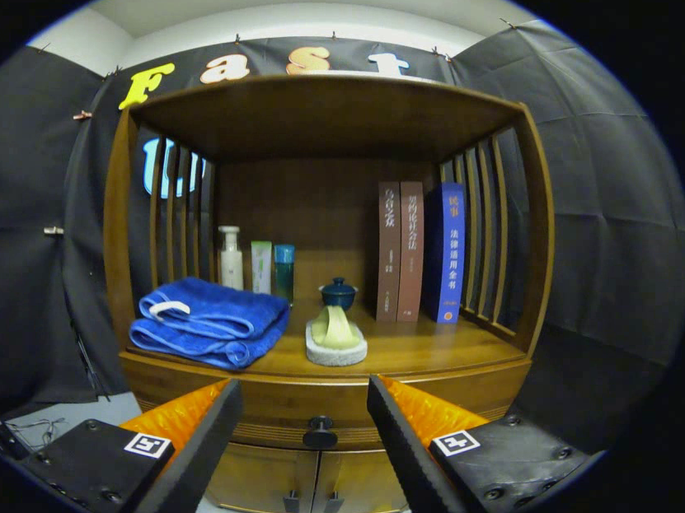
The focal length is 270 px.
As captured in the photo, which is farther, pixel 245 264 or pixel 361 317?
pixel 245 264

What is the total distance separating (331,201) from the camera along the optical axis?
599 mm

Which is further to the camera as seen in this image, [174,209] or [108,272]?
[174,209]

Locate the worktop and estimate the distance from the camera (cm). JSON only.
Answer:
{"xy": [431, 350], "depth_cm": 32.2}

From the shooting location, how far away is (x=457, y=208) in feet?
1.38

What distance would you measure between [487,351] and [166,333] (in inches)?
16.05

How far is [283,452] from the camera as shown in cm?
24.2

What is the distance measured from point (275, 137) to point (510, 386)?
0.58m

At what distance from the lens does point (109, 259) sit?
0.24 meters

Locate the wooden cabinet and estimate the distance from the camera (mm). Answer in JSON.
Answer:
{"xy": [533, 235], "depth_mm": 281}

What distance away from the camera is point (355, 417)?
25.2 centimetres

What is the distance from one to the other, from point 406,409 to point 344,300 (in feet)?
1.30

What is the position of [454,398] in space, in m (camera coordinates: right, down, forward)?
(0.139, 0.184, 0.255)

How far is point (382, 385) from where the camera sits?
12.5cm

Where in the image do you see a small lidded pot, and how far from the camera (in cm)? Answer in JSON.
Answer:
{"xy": [340, 291], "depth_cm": 49.0}

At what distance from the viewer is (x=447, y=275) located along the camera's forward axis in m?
0.43

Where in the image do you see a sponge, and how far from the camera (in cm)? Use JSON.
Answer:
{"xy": [336, 342], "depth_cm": 28.6}

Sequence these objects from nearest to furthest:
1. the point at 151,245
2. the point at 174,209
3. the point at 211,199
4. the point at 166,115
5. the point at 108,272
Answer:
the point at 108,272, the point at 166,115, the point at 151,245, the point at 174,209, the point at 211,199

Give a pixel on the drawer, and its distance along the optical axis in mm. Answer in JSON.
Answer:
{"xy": [324, 408], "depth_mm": 250}

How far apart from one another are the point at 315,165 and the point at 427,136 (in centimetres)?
27.3

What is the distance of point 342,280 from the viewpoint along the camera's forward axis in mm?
510

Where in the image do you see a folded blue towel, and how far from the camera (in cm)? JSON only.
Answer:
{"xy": [208, 321], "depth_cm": 28.5}

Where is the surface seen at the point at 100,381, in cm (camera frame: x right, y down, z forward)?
(-119.0, 71.8, 78.3)
